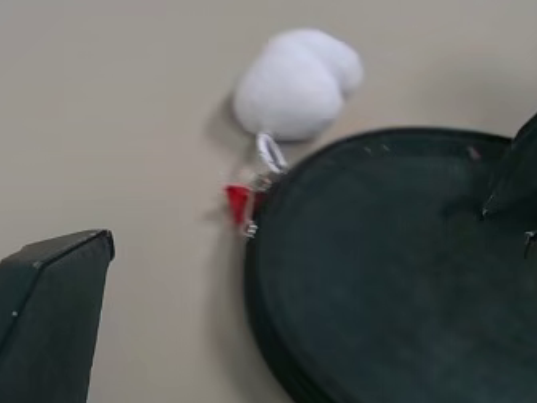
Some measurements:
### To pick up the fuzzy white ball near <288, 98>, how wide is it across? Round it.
roughly 5cm

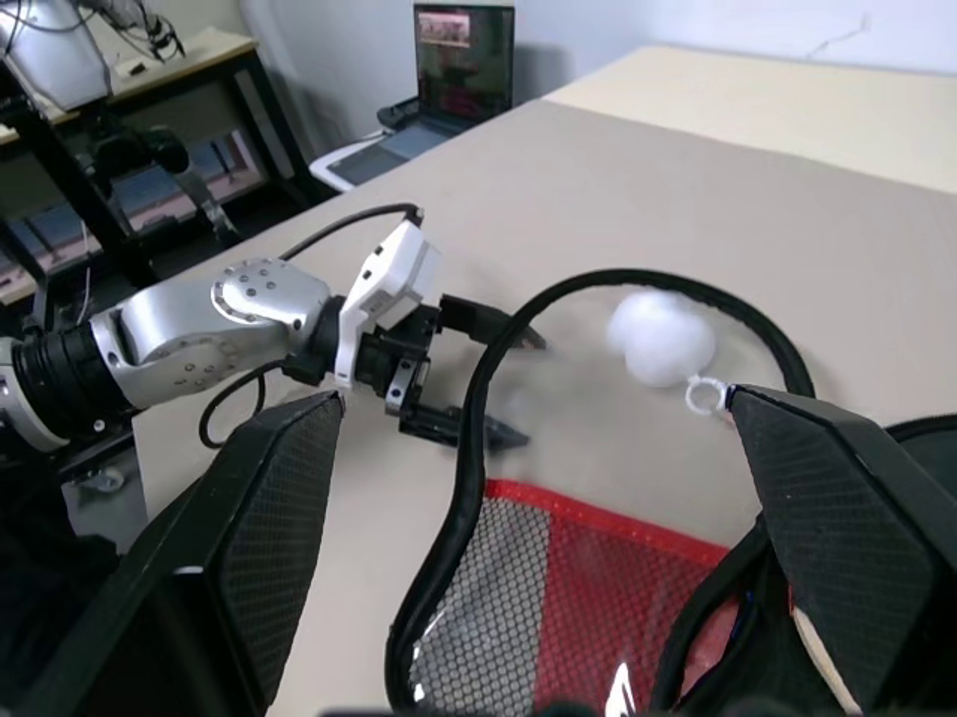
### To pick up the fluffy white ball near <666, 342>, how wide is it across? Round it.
roughly 6cm

